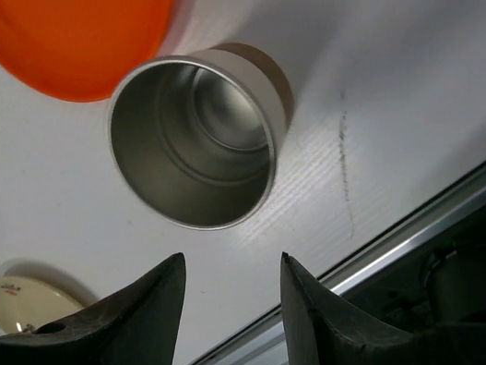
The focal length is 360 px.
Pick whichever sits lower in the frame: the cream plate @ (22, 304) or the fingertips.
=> the cream plate @ (22, 304)
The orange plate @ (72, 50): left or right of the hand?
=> left
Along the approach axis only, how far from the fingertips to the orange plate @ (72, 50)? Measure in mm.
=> 143 mm
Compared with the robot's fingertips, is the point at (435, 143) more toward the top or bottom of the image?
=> top
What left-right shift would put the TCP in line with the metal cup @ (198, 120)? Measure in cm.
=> left by 2.4 cm
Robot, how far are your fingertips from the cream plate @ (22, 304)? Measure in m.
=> 0.362 m
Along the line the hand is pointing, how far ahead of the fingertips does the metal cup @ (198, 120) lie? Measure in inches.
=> 4.5 in
